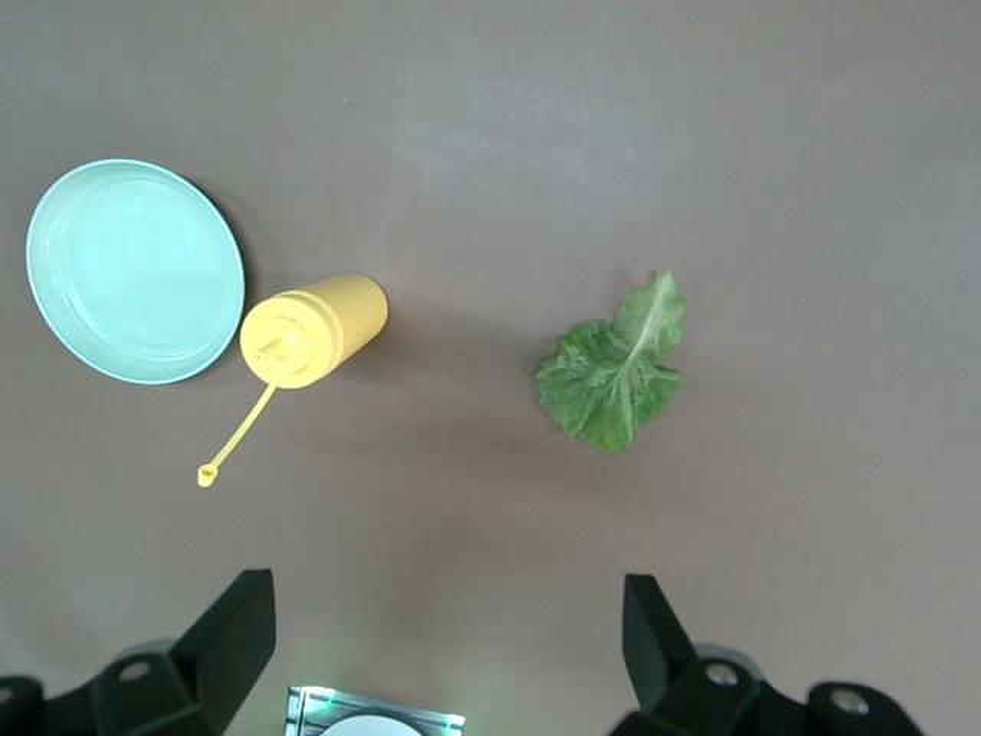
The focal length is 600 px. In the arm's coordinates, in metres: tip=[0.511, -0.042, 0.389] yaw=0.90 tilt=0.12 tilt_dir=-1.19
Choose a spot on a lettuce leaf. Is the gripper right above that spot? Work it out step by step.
Lettuce leaf: at (604, 384)
Going straight down, the gripper lands at: (503, 341)
Gap right in the picture ≈ 0.092 m
Gap up in the picture ≈ -0.037 m
Picture right, in the arm's axes = (cos(yaw), sin(yaw)) = (cos(0.90), sin(0.90)) = (0.622, 0.783)
Picture up, in the arm's axes = (-sin(yaw), cos(yaw)) = (-0.783, 0.622)
Move = gap right × picture right + gap up × picture up = 0.092 × (0.622, 0.783) + (-0.037) × (-0.783, 0.622) = (0.086, 0.049) m
Goal = tip + move = (0.511, -0.042) + (0.086, 0.049) = (0.597, 0.007) m
Distance to move = √(0.086² + 0.049²) = 0.099 m
Lined up (within 0.02 m)? 0.099 ≥ 0.02, so no
